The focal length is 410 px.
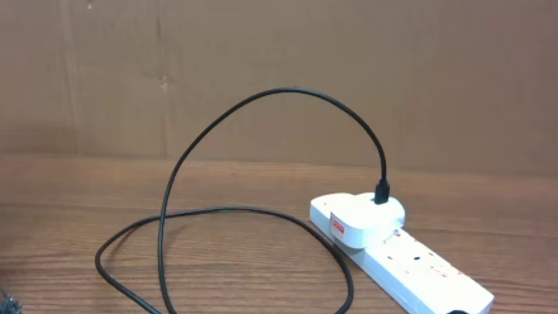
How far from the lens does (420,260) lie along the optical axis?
1.217 feet

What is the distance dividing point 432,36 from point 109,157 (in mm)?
494

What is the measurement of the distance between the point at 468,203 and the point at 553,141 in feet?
0.603

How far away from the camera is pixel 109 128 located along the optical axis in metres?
0.614

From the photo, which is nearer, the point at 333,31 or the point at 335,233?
the point at 335,233

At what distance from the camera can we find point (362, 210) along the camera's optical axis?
39.4cm

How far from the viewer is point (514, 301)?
37.0 cm

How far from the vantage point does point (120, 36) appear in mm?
564

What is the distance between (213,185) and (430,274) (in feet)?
0.983

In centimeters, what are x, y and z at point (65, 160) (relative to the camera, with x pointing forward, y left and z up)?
(61.2, 33.4, -0.5)

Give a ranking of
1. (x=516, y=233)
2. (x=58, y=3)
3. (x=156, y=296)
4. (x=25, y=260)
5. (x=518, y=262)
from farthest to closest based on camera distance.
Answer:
(x=58, y=3) → (x=516, y=233) → (x=518, y=262) → (x=25, y=260) → (x=156, y=296)

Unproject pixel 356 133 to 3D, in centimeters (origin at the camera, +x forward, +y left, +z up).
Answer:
(61.4, -11.1, 3.3)

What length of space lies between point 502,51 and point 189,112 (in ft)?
1.413

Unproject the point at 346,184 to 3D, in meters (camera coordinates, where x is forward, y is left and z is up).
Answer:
(0.573, -0.090, -0.038)

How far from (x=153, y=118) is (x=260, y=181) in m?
0.190

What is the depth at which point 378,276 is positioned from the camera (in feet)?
1.235

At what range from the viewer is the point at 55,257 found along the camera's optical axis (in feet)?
1.279

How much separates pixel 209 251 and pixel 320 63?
0.304 m

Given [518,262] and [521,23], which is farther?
[521,23]

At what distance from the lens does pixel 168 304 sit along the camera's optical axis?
1.102 feet

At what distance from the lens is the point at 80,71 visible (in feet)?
1.910

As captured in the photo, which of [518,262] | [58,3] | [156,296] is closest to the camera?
[156,296]
